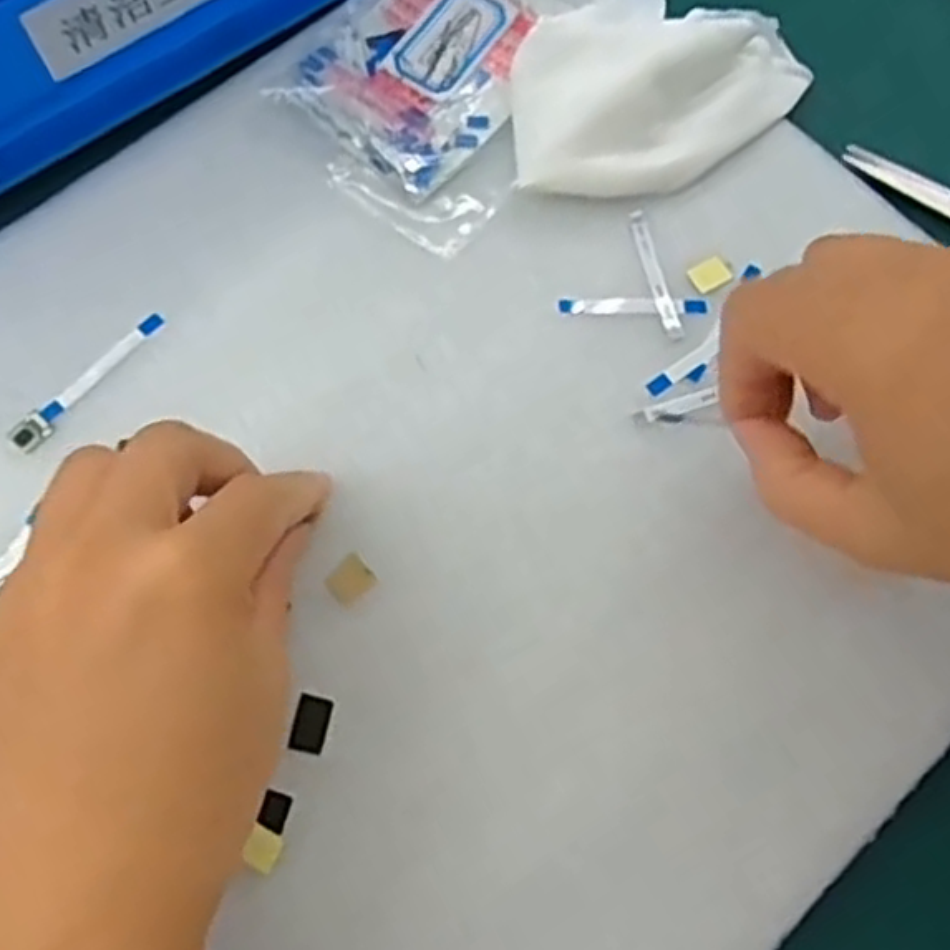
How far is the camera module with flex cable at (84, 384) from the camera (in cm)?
33.9
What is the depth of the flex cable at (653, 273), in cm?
36.1
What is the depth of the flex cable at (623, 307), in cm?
35.7
